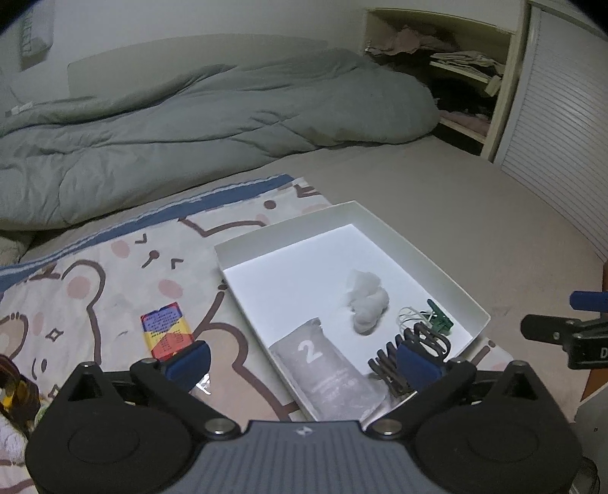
- depth to pixel (x=143, y=232): 44 centimeters
- depth to pixel (x=461, y=161): 92 centimeters
- depth to pixel (x=186, y=412): 7 centimeters
- depth to pixel (x=309, y=139): 78 centimeters
- depth to pixel (x=379, y=174): 74 centimeters
